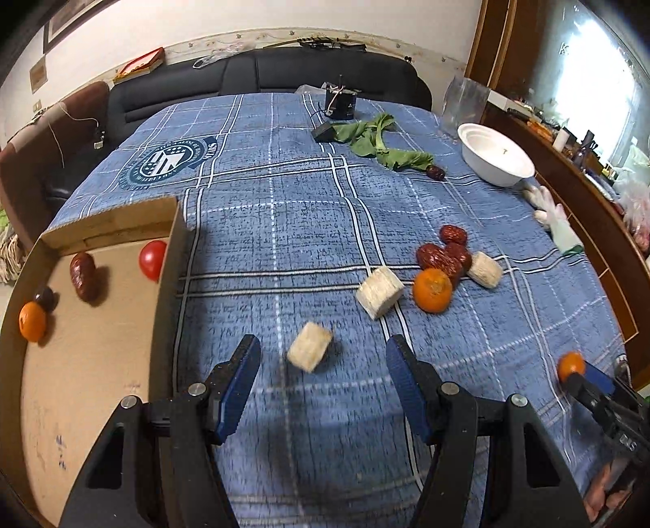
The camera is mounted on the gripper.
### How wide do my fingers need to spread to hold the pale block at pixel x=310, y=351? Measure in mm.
19 millimeters

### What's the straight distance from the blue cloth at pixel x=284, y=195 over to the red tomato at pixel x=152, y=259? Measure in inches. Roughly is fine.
5 inches

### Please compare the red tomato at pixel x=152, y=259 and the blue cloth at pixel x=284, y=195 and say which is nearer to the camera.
the red tomato

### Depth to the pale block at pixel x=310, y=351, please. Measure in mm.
127 millimeters

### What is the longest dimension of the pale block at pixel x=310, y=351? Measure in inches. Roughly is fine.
1 inch

